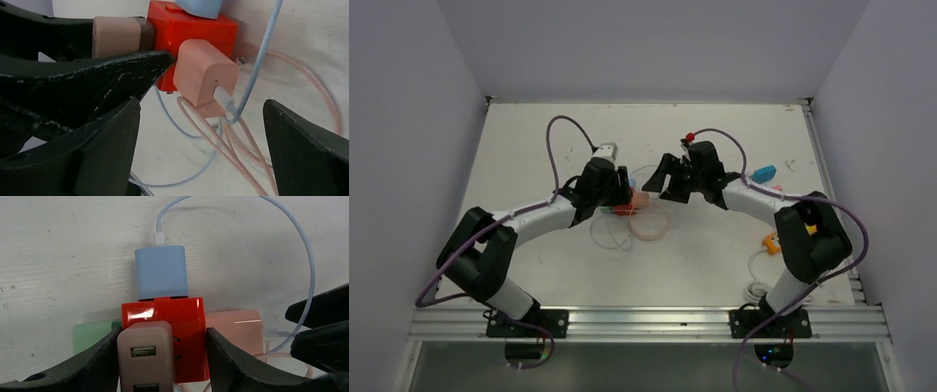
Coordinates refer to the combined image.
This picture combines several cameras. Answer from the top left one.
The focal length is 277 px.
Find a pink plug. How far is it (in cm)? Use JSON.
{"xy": [205, 76], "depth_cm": 17.2}
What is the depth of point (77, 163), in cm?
7.7
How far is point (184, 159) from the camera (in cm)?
35.3
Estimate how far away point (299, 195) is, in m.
0.093
